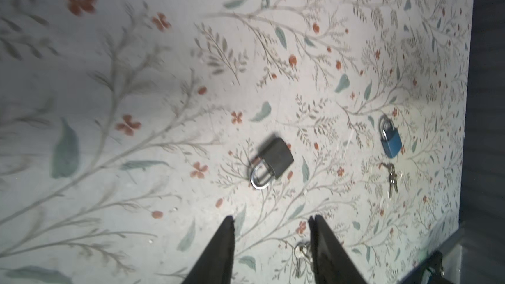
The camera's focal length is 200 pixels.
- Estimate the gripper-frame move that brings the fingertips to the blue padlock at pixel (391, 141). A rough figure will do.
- The gripper should go 20 cm right, 9 cm down and 20 cm forward.
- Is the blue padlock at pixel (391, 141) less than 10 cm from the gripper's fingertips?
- No.
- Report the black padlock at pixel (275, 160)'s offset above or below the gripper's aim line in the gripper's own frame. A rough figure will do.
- Move 4 cm down.
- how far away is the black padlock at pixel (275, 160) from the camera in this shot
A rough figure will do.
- That's 20 cm.
